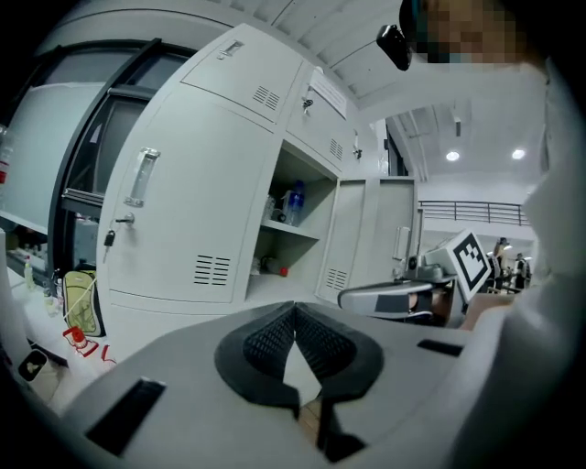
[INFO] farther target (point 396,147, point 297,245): point 396,147
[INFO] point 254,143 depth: 0.277 m
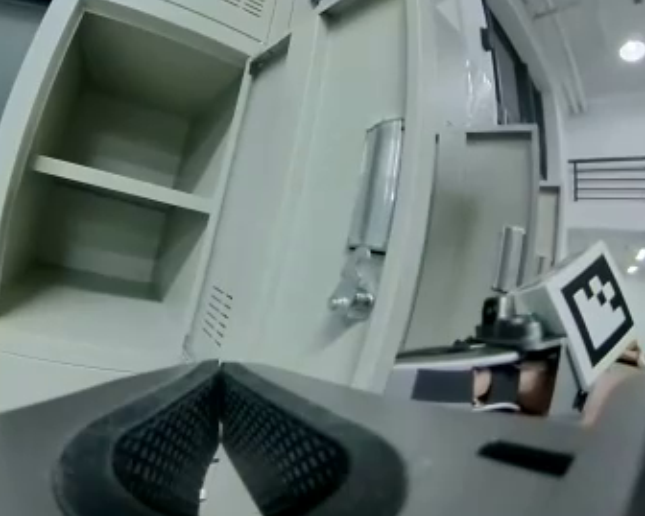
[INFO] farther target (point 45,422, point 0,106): point 0,106
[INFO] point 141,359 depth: 0.300 m
